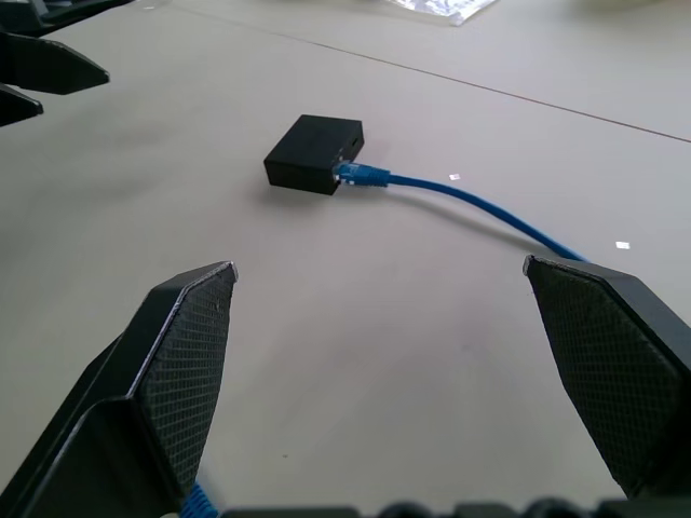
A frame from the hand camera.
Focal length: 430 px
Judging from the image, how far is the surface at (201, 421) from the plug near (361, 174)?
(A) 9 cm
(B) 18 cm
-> B
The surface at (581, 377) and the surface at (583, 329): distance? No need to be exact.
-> 1 cm.
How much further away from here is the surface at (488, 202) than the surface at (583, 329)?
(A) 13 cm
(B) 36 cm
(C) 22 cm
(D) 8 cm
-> A
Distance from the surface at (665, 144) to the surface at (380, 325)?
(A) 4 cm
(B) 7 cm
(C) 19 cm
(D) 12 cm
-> C
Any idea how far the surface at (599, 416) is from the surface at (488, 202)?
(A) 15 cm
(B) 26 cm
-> A
